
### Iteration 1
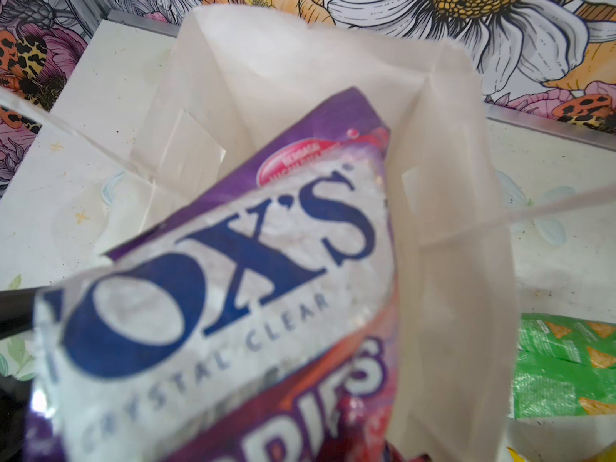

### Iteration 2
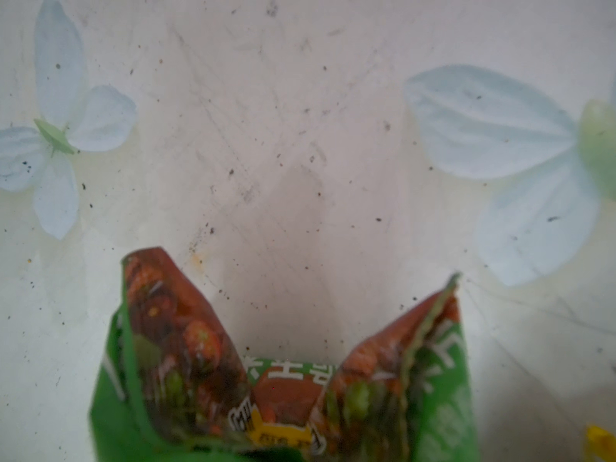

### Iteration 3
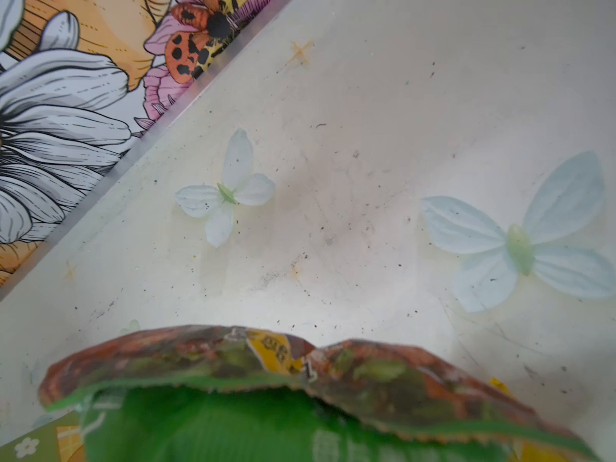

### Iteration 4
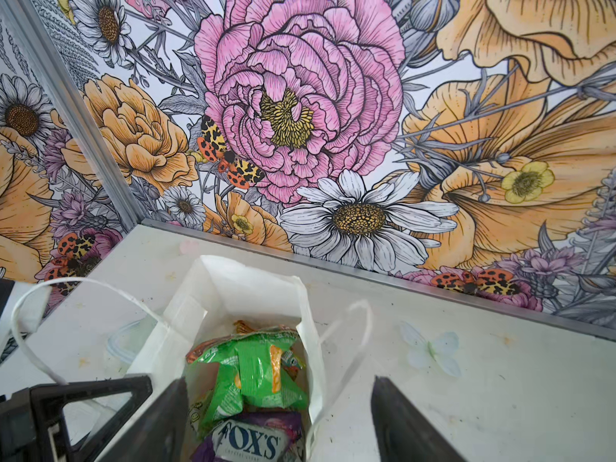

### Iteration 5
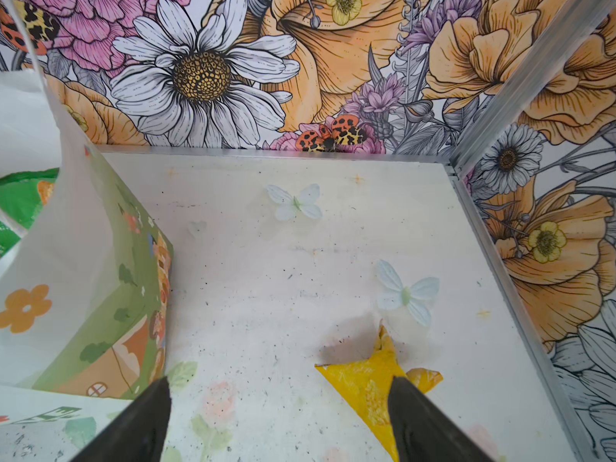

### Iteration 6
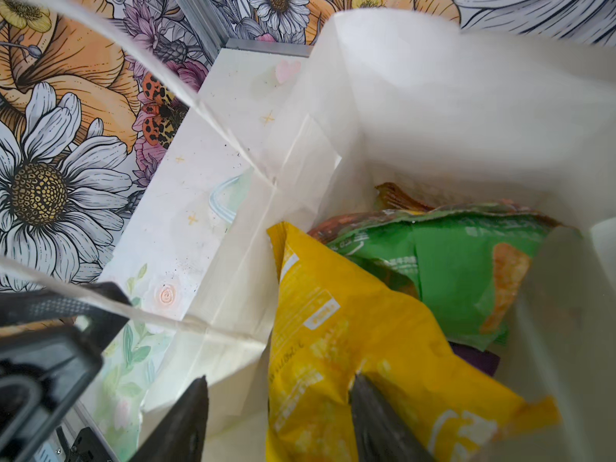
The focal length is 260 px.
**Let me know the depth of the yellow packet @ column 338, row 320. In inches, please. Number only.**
3.9

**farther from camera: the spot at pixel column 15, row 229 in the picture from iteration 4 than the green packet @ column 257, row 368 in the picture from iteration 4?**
Yes

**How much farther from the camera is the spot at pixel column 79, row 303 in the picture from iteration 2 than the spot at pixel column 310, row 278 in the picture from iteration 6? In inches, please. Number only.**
0.9

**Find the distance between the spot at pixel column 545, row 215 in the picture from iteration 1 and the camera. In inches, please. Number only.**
15.2

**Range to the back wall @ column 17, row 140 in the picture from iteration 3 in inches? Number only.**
9.7

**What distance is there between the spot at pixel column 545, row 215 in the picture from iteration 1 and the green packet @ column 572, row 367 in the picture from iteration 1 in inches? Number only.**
7.5

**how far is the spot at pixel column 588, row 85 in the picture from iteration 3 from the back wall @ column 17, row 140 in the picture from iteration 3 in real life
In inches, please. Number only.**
19.3

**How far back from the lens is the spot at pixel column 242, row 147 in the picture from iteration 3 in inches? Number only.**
10.4

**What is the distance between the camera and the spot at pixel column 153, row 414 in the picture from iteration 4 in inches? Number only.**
2.6

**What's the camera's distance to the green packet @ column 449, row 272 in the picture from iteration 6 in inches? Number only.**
4.8

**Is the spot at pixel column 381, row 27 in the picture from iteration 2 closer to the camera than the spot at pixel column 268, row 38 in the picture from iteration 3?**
Yes

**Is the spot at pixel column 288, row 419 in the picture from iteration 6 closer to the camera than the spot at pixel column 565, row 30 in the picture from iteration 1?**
Yes

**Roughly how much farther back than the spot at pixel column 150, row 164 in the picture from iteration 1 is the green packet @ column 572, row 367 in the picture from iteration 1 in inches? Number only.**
6.5

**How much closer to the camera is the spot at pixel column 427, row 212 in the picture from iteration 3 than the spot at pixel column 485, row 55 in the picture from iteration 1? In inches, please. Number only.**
7.0

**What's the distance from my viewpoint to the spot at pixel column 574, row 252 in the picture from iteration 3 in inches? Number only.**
7.3

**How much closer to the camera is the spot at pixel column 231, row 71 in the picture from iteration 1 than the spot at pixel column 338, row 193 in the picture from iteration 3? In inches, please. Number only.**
3.5

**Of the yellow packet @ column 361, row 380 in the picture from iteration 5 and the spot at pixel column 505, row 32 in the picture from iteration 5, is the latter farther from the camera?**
Yes

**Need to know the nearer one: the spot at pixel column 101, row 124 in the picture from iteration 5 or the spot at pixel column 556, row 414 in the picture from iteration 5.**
spot at pixel column 556, row 414 in the picture from iteration 5

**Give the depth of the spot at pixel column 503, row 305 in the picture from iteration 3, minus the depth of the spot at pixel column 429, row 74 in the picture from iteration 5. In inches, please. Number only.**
-12.4

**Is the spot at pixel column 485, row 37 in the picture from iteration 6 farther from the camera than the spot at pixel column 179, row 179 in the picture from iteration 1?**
No

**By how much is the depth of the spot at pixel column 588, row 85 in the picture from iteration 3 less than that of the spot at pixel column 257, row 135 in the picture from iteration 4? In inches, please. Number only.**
11.2

